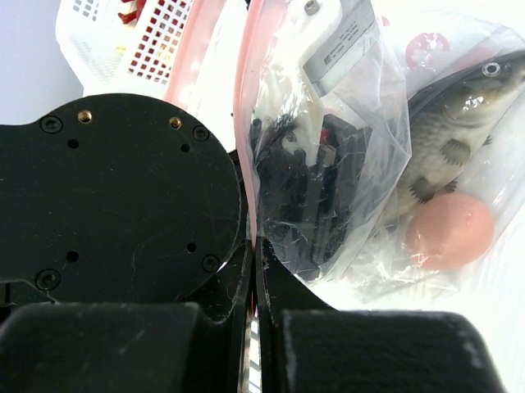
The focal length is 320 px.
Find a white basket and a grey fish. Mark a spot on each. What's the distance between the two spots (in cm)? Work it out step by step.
White basket: at (113, 56), depth: about 49.4 cm
Grey fish: at (456, 112), depth: about 21.9 cm
Offset in the image plane: about 39.9 cm
Depth offset = 49.4 - 21.9 = 27.5 cm
Distance = sqrt(offset in the image plane^2 + depth offset^2) = sqrt(39.9^2 + 27.5^2) = 48.5 cm
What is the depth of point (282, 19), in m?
0.140
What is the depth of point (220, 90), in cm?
39.7
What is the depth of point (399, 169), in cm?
22.0
